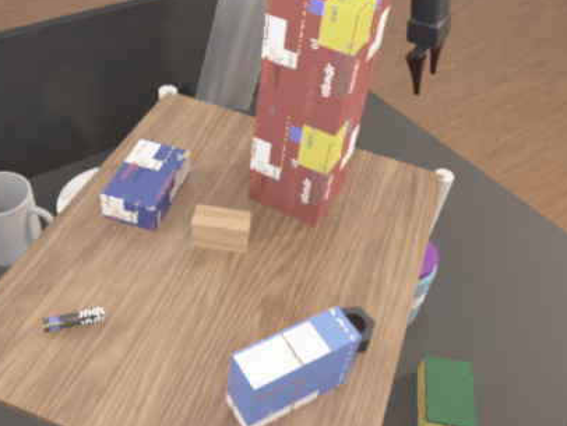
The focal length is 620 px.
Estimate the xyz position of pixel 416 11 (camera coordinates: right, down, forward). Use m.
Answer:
(0.208, -0.314, 0.974)

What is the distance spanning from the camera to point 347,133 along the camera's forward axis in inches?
21.01

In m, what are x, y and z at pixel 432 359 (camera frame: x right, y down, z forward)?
(0.196, 0.194, 0.812)

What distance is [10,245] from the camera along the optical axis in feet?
2.818

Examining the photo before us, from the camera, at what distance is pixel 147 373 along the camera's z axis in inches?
17.58

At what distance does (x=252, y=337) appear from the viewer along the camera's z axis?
0.479 m

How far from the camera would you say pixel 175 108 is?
0.675 metres

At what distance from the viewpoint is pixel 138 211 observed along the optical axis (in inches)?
20.88

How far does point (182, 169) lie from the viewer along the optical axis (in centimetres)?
57.3

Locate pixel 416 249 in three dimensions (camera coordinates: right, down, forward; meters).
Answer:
(0.122, 0.033, 0.567)

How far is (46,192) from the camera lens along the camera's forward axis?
1.000 m

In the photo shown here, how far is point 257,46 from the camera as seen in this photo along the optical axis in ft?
2.850
